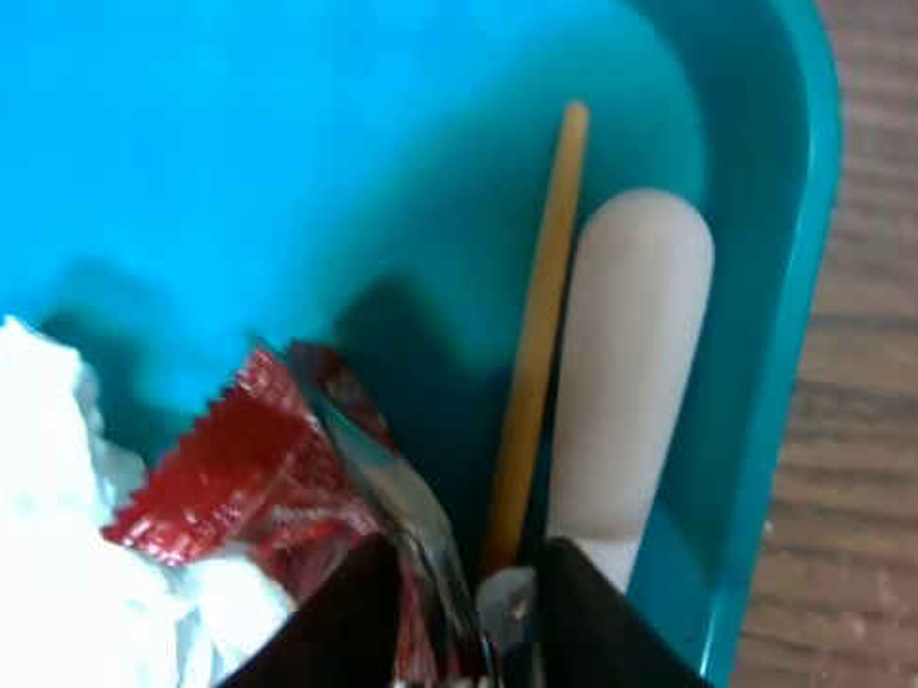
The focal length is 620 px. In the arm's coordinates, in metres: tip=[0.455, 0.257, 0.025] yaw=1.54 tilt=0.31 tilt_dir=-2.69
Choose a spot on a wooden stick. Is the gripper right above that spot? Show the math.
Wooden stick: at (532, 369)
Spot straight below the gripper: (463, 569)
Error right in the image ≈ 0.009 m
Error up in the image ≈ 0.028 m
Image right, in the arm's axes = (cos(yaw), sin(yaw)) = (cos(1.54), sin(1.54)) = (0.031, 1.000)
Image up, in the arm's axes = (-sin(yaw), cos(yaw)) = (-1.000, 0.031)
Move = error right · image right + error up · image up = 0.009 · (0.031, 1.000) + 0.028 · (-1.000, 0.031) = (-0.028, 0.010) m
Target = tip + move = (0.455, 0.257) + (-0.028, 0.010) = (0.427, 0.267) m
Length of the move = √((-0.028)² + 0.010²) = 0.030 m
Lined up (within 0.02 m)? 0.030 ≥ 0.02, so no
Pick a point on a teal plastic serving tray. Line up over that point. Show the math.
Teal plastic serving tray: at (178, 174)
Spot straight below the gripper: (463, 569)
Error right in the image ≈ -0.061 m
Error up in the image ≈ 0.063 m
Image right, in the arm's axes = (cos(yaw), sin(yaw)) = (cos(1.54), sin(1.54)) = (0.031, 1.000)
Image up, in the arm's axes = (-sin(yaw), cos(yaw)) = (-1.000, 0.031)
Move = error right · image right + error up · image up = -0.061 · (0.031, 1.000) + 0.063 · (-1.000, 0.031) = (-0.065, -0.059) m
Target = tip + move = (0.455, 0.257) + (-0.065, -0.059) = (0.390, 0.198) m
Length of the move = √((-0.065)² + (-0.059)²) = 0.088 m
Lined up to begin with (within 0.02 m)? 0.088 ≥ 0.02, so no
